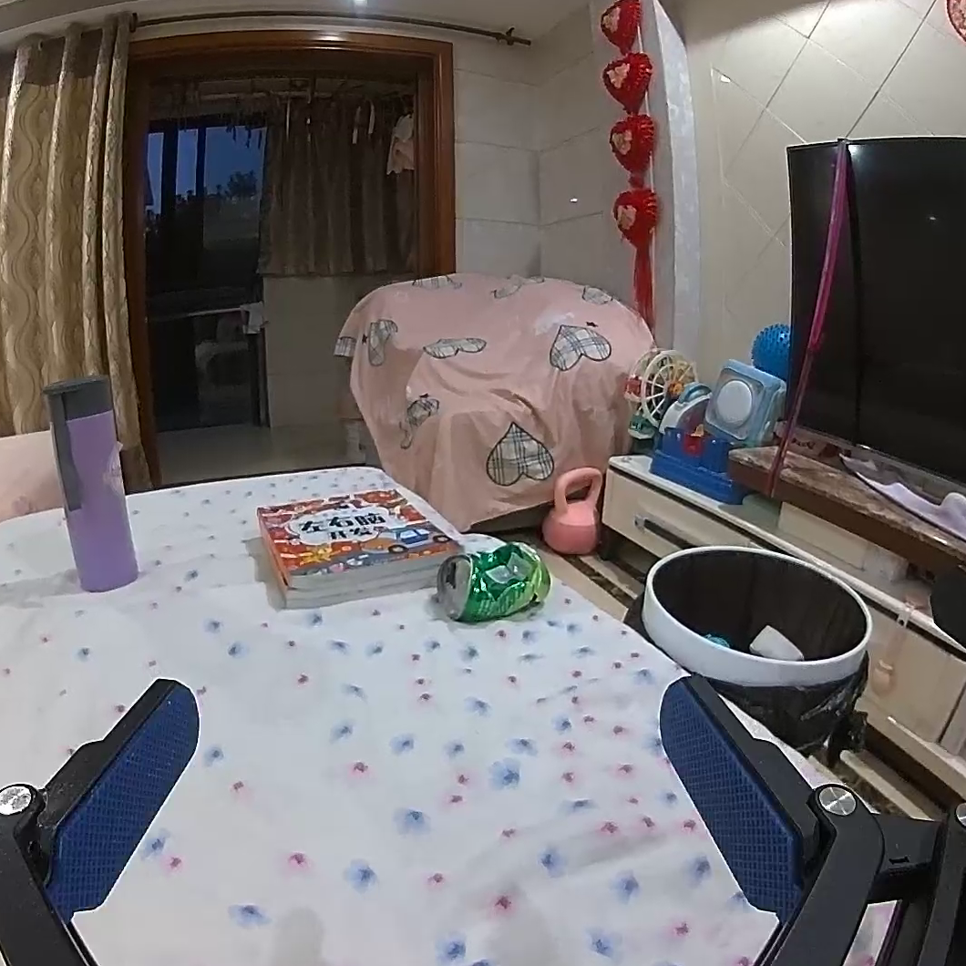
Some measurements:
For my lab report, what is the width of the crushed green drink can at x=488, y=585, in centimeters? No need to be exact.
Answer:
Approximately 9 cm.
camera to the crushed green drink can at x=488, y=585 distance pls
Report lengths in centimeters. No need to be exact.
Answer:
Estimated at 43 cm.
